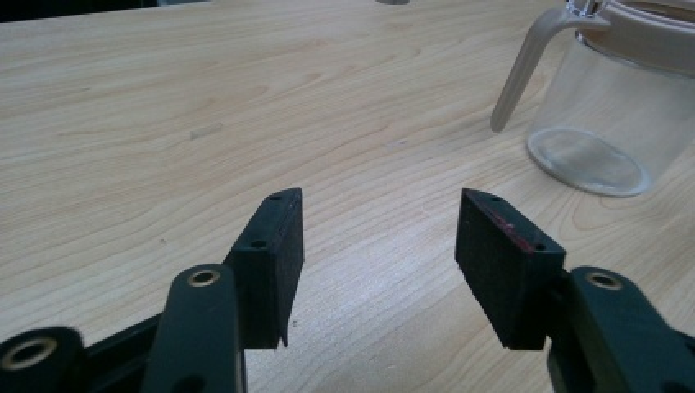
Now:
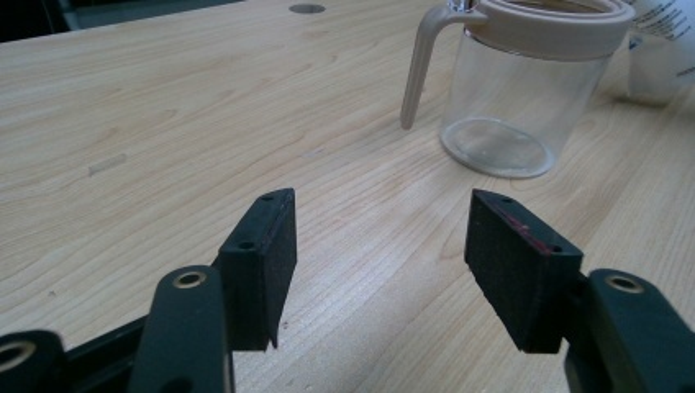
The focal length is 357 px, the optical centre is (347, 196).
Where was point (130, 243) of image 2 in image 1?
[227, 206]
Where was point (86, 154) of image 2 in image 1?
[187, 120]
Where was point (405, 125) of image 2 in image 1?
[497, 126]
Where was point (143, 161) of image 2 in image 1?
[238, 132]
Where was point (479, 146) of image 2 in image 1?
[571, 157]
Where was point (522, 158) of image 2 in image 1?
[617, 174]
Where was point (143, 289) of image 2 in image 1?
hidden
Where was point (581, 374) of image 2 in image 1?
on the gripper
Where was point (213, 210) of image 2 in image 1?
[302, 186]
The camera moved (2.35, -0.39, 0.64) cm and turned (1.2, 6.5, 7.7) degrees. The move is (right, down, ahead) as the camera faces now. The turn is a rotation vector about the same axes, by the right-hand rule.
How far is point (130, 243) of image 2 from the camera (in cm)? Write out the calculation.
Same point in image 1: (227, 206)
Lens distortion: small
Corrected for the turn = (227, 206) rotated by (-1.2, -6.5, -7.7) degrees = (183, 234)
Shift in x = 183 - 130 = 53 px
Pixels from centre = 183 - 347 = -164 px
Depth = (focal length * move right - pixels from centre * move ahead) / shift = (357 * 2.35 - (-164) * 0.64) / 53 = (838.95 - (-104.96)) / 53 = 943.91 / 53 = 17.8 cm
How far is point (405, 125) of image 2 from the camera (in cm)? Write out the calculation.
Same point in image 1: (497, 126)
Lens distortion: small
Corrected for the turn = (497, 126) rotated by (-1.2, -6.5, -7.7) degrees = (441, 120)
Shift in x = 441 - 405 = 36 px
Pixels from centre = 441 - 347 = 94 px
Depth = (focal length * move right - pixels from centre * move ahead) / shift = (357 * 2.35 - 94 * 0.64) / 36 = (838.95 - 60.16) / 36 = 778.79 / 36 = 21.6 cm
